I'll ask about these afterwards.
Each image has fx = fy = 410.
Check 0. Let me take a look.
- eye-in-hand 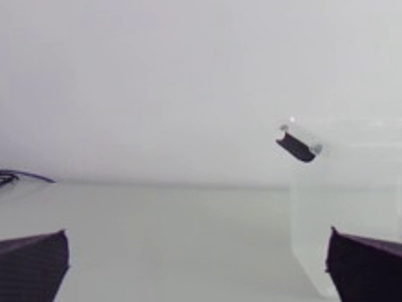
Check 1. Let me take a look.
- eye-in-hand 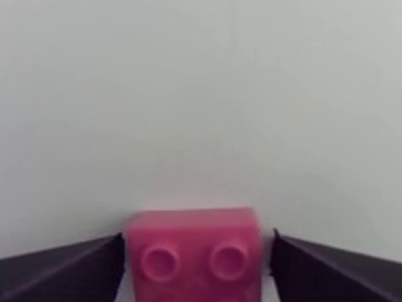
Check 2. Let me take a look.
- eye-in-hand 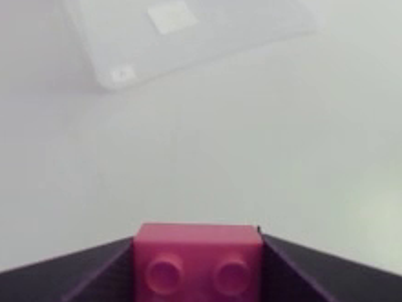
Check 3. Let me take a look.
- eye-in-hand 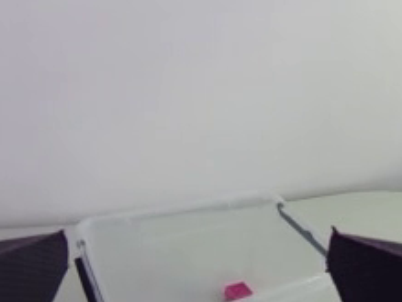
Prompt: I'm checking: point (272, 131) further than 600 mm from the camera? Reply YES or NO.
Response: YES.

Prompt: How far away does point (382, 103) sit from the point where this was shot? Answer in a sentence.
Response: The depth of point (382, 103) is 892 mm.

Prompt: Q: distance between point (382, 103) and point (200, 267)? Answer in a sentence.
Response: The real-world distance between point (382, 103) and point (200, 267) is approximately 591 mm.

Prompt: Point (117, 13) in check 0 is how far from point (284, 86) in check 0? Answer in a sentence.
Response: The segment joining point (284, 86) in check 0 and point (117, 13) in check 0 has a length of 347 mm.

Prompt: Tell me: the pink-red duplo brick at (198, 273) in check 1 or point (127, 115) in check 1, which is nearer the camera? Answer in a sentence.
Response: Between the pink-red duplo brick at (198, 273) in check 1 and point (127, 115) in check 1, the one closer to the camera is the pink-red duplo brick at (198, 273) in check 1.

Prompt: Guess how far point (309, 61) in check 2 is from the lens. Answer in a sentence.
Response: The depth of point (309, 61) in check 2 is 374 mm.

